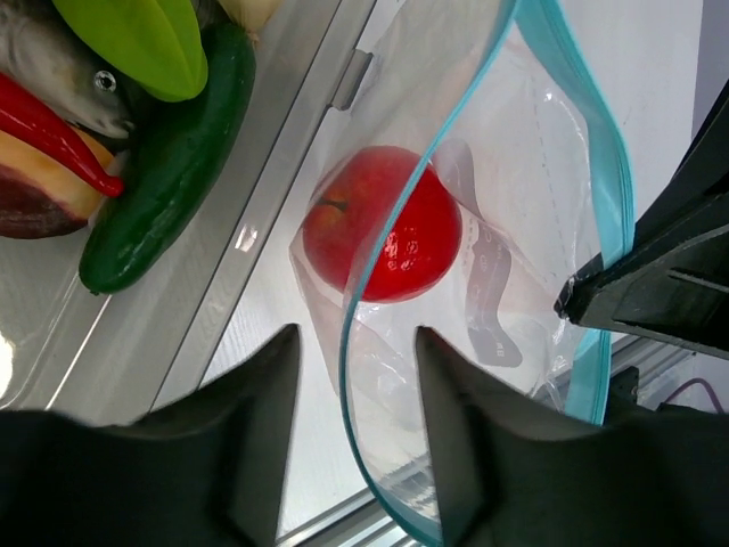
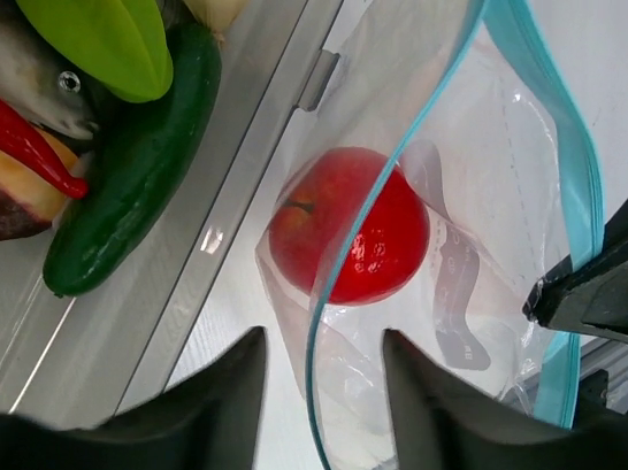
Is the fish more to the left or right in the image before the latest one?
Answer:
left
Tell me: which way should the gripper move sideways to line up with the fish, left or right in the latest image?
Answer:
left
